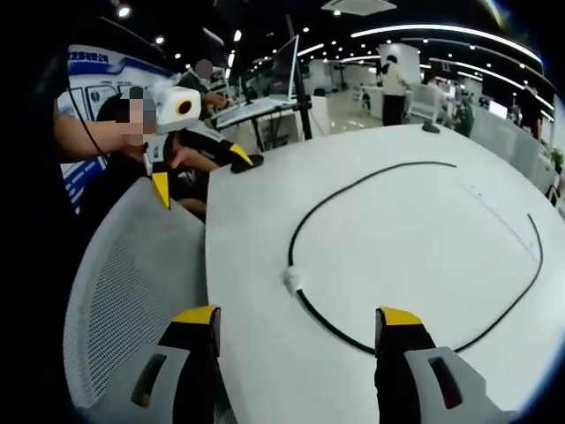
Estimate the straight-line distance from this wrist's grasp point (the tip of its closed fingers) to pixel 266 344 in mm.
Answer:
97

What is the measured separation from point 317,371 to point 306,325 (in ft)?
0.186

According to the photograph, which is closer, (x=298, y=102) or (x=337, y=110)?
(x=298, y=102)

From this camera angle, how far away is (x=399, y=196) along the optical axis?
0.321 m

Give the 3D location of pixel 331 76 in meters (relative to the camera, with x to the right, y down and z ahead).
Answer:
(1.213, -4.231, 4.248)

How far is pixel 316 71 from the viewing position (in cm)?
412.8

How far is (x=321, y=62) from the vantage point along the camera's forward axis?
395.6cm

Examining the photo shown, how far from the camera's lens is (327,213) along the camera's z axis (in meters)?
0.319

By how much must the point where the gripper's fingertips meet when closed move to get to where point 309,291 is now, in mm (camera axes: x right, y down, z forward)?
(19, 27, 93)

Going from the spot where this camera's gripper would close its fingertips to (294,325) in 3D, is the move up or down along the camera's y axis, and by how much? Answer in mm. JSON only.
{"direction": "down", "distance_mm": 59}

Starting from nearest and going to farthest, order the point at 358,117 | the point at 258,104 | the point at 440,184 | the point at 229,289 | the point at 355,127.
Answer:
1. the point at 229,289
2. the point at 440,184
3. the point at 258,104
4. the point at 355,127
5. the point at 358,117

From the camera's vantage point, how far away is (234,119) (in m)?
0.503

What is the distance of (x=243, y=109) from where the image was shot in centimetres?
63.9

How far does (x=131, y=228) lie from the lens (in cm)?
20.6

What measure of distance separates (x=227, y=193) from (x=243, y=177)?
0.071 m

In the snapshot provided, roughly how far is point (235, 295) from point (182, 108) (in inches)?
10.77

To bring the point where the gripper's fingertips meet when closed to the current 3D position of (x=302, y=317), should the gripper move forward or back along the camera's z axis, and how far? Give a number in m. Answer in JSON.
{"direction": "forward", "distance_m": 0.068}

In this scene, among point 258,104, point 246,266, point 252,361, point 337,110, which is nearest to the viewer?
point 252,361

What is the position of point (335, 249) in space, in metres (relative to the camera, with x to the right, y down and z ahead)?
(0.065, 0.043, 0.259)

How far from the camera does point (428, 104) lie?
1.739m

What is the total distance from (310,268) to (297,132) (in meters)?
2.086

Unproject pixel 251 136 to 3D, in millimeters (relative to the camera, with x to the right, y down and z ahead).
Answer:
(-368, -775, 1602)

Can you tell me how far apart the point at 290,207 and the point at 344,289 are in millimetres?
189

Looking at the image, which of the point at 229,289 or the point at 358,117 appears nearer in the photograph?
the point at 229,289

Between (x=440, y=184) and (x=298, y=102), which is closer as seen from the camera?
(x=440, y=184)

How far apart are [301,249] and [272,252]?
44mm

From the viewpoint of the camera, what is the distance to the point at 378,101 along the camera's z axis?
3.081 meters
